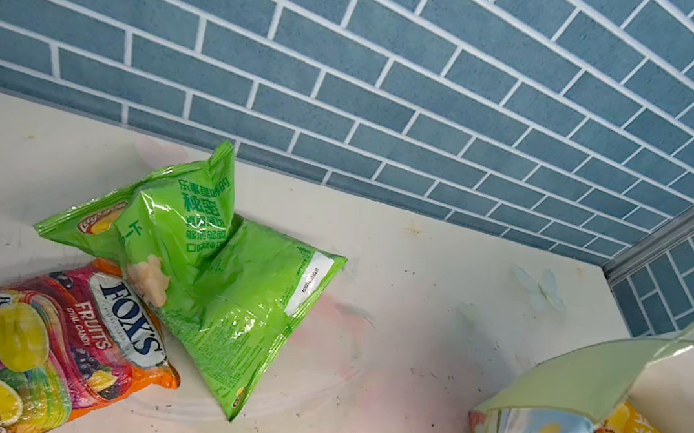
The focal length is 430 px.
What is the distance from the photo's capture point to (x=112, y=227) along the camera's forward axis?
0.331m

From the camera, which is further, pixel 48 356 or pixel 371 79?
pixel 371 79

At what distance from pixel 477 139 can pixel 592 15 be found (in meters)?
0.171

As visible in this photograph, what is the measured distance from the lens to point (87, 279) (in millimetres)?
360

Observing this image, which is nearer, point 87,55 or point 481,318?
point 87,55

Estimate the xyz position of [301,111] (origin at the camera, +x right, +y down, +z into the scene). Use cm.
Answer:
(-5.2, -10.7, 54.4)

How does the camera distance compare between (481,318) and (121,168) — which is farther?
(481,318)

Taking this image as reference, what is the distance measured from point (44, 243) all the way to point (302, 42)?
300 mm

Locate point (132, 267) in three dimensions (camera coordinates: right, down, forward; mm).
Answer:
(-157, 38, 329)

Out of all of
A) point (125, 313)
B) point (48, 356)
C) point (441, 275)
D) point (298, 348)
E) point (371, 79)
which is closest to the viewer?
point (48, 356)

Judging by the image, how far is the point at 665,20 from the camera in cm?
50.2

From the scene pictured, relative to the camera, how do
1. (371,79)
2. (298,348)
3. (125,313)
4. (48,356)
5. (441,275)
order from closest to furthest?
(48,356) < (125,313) < (298,348) < (371,79) < (441,275)

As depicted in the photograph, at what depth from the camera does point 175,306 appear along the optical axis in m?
0.331

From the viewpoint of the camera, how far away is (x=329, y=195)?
0.588 meters

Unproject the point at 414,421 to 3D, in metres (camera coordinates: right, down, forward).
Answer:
(0.074, 0.212, 0.442)

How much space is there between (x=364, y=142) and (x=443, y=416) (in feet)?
1.092

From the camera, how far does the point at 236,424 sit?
0.365 meters

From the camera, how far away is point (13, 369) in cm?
28.7

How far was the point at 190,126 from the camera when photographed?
0.544 metres

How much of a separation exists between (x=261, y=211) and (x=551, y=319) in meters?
0.482

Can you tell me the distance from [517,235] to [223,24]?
554 millimetres

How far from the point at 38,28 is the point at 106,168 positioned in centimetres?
12.5

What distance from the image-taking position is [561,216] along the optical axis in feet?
2.408
